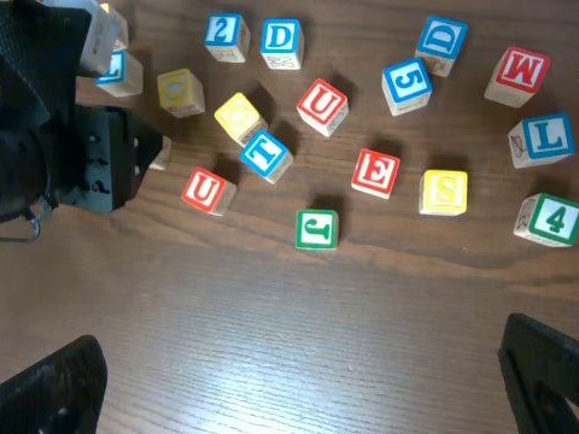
Nearer to camera: the point at <393, 104>, or the point at <105, 91>?
point at <393, 104>
depth of the point at <427, 347>
Give it in inches. Digits only.
12.1
Of the point at <317, 94> and the point at <136, 197>, which lies nearer to the camera?
point at <317, 94>
Give me the range from the camera to the point at <293, 93>. Give it in inches. Digits only.
13.7
